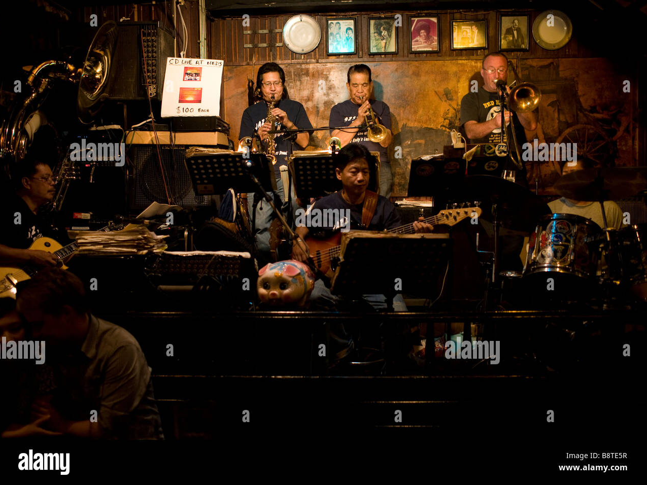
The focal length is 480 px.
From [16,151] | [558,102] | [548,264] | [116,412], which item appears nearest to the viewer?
[116,412]

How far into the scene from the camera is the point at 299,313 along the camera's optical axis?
3.07 metres

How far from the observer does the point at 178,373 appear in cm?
352

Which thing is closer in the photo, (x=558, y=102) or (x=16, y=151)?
(x=16, y=151)

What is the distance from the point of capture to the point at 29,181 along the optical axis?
190 inches

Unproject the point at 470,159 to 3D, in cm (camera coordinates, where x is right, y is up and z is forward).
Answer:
(144, 82, 472)

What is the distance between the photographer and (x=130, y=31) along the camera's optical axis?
6871 mm

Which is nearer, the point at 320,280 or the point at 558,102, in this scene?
the point at 320,280

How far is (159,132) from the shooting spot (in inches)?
257

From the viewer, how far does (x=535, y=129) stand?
24.9 feet

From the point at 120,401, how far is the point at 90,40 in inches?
245

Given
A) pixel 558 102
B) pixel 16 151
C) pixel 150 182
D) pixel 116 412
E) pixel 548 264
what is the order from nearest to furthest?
pixel 116 412, pixel 548 264, pixel 16 151, pixel 150 182, pixel 558 102

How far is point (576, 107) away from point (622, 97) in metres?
0.75

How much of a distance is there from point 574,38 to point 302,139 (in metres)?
4.77

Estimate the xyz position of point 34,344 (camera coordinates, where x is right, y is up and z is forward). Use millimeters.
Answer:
(-1620, -573, 2693)

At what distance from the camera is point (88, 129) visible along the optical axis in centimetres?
651

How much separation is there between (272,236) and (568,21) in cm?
609

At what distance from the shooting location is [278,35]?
7.90m

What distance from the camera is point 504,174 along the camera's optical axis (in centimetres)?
556

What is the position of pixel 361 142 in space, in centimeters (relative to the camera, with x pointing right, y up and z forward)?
(54, 143, 686)

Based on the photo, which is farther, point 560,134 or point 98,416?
point 560,134

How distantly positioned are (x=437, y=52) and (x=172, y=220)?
5.04 metres

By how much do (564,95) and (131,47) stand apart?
6.61 metres
